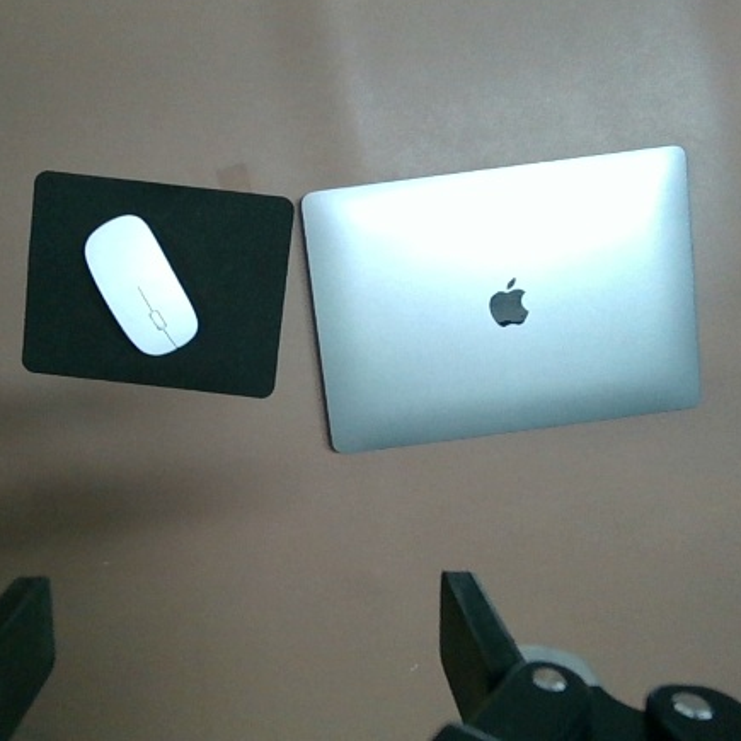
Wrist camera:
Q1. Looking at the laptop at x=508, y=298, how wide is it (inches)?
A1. 8.2 in

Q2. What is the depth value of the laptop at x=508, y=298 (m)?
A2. 0.522 m

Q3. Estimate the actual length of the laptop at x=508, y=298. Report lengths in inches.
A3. 11.8 in

